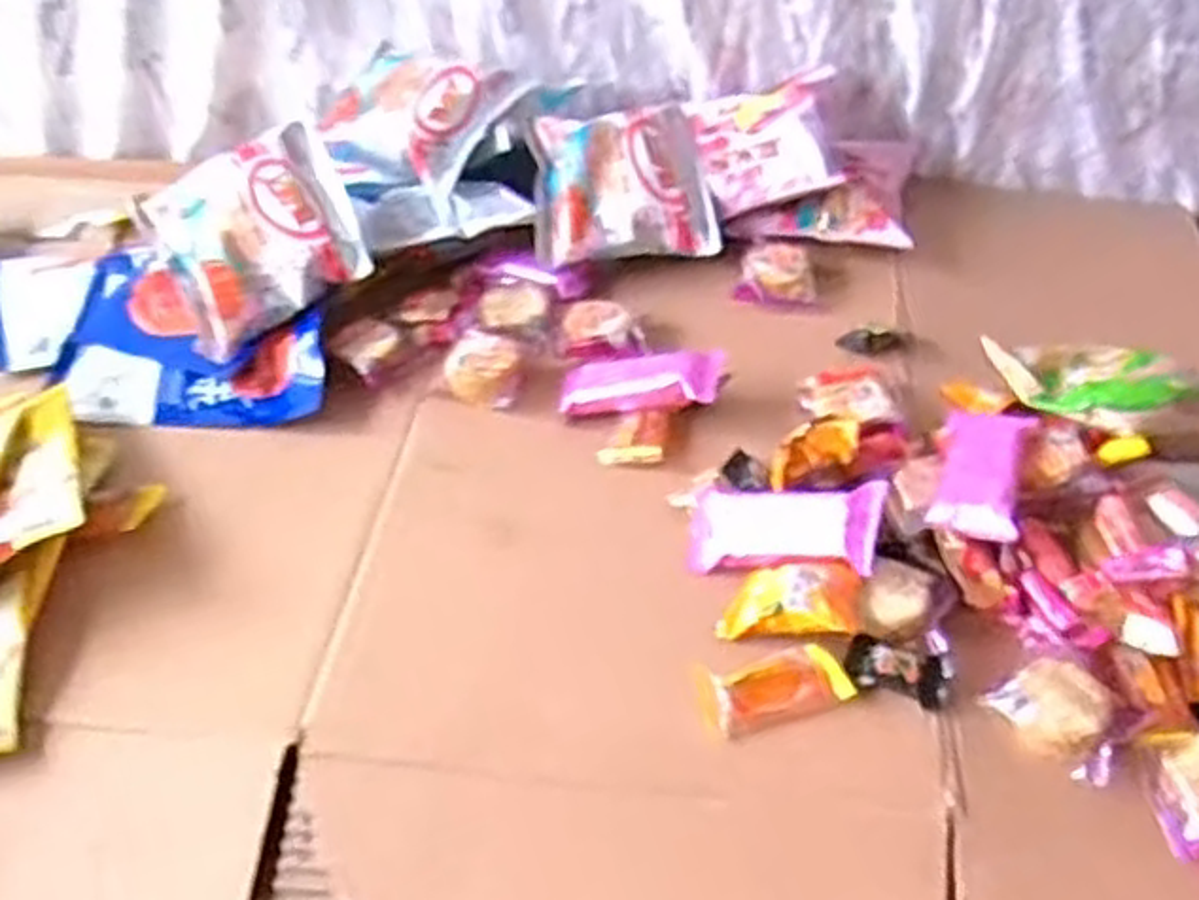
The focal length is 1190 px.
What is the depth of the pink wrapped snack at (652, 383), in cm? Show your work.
Endpoints: (561, 391), (726, 374)
Physical span ≈ 9.3 cm
Apparent span = sqrt((726 - 561)^2 + (391 - 374)^2) = 166 px
Distance from the camera = focal length * physical span / apparent span = 1190 * 9.3 / 166 = 66.7 cm
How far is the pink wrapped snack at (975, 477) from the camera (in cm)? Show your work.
Endpoints: (991, 414), (969, 538)
Physical span ≈ 6.3 cm
Apparent span = sqrt((991 - 969)^2 + (538 - 414)^2) = 126 px
Distance from the camera = focal length * physical span / apparent span = 1190 * 6.3 / 126 = 59.5 cm
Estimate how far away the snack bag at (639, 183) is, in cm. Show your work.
Endpoints: (536, 205), (714, 206)
Physical span ≈ 11.7 cm
Apparent span = sqrt((714 - 536)^2 + (206 - 205)^2) = 178 px
Distance from the camera = focal length * physical span / apparent span = 1190 * 11.7 / 178 = 78.2 cm
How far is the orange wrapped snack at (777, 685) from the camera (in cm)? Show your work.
Endpoints: (702, 709), (847, 674)
Physical span ≈ 6.7 cm
Apparent span = sqrt((847 - 702)^2 + (709 - 674)^2) = 149 px
Distance from the camera = focal length * physical span / apparent span = 1190 * 6.7 / 149 = 53.5 cm
